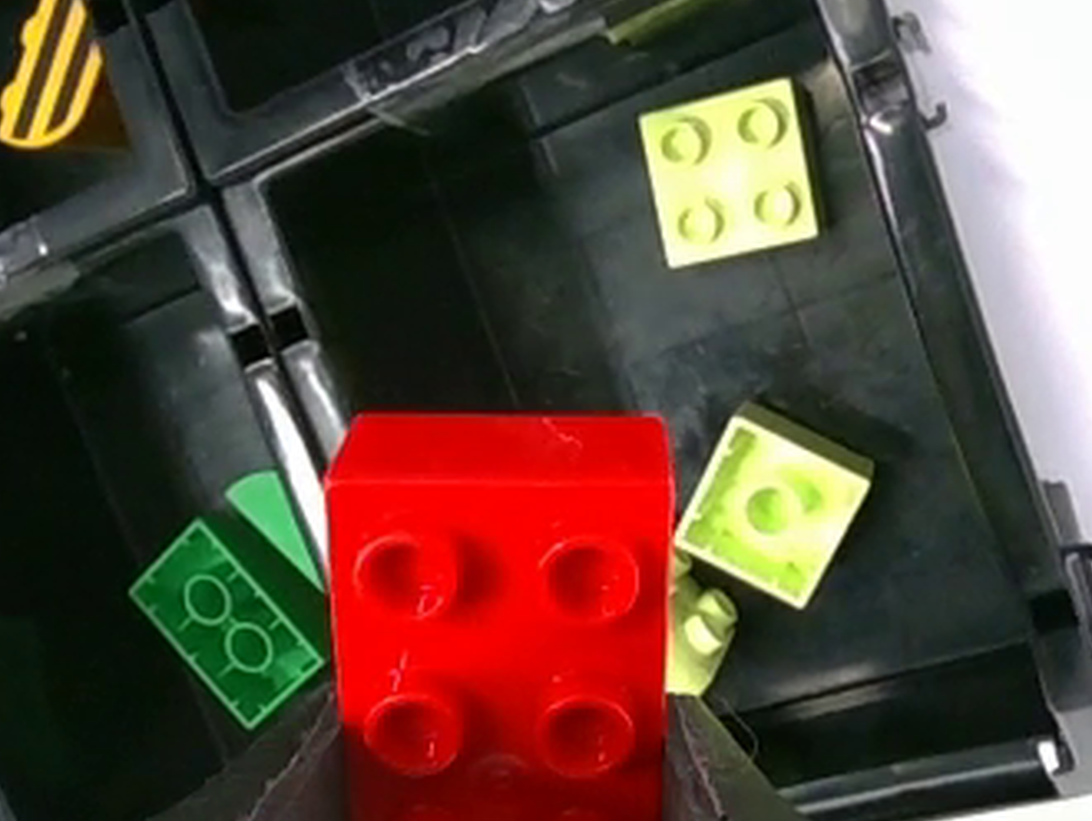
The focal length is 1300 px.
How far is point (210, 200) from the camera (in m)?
0.23
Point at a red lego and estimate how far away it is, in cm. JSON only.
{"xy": [498, 537], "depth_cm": 12.5}
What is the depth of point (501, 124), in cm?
29.1
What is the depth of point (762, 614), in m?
0.31
